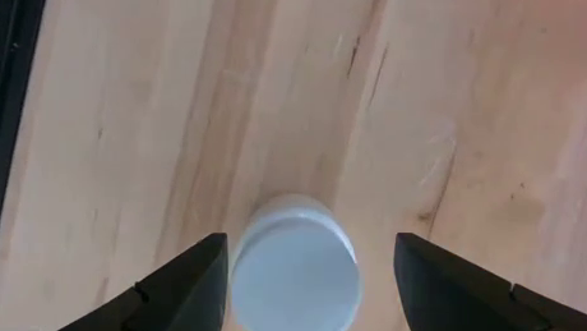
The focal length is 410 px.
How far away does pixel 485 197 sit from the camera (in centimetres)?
18.2

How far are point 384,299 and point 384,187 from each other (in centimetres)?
5.0

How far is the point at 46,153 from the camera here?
17.8 centimetres

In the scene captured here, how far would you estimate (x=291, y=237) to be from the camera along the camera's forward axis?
4.42 inches

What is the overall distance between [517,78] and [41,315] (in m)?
0.234

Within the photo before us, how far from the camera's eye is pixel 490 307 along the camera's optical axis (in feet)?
0.213

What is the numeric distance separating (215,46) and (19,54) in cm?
8.6

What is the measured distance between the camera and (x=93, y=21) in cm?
17.7

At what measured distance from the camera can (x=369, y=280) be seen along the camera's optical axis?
18.2cm

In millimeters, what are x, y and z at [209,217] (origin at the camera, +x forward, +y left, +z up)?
(180, 37, -23)

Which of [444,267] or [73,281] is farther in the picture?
[73,281]

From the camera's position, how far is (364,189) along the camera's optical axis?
0.181 m

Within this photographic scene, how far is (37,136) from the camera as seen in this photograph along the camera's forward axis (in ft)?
0.584

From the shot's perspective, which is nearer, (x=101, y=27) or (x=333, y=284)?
(x=333, y=284)

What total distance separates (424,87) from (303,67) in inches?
2.07

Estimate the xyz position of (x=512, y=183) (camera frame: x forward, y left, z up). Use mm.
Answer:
(182, -95, -8)

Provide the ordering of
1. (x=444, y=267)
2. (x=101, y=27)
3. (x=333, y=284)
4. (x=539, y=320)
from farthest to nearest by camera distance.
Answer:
(x=101, y=27), (x=333, y=284), (x=444, y=267), (x=539, y=320)

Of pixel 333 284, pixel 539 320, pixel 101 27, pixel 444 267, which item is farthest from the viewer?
pixel 101 27

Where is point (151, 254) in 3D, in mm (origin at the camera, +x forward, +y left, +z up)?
(180, 63, -40)

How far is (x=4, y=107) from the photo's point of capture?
0.179m

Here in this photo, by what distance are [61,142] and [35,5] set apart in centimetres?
6.0

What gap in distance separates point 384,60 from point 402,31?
0.58 inches

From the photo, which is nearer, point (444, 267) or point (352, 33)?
point (444, 267)
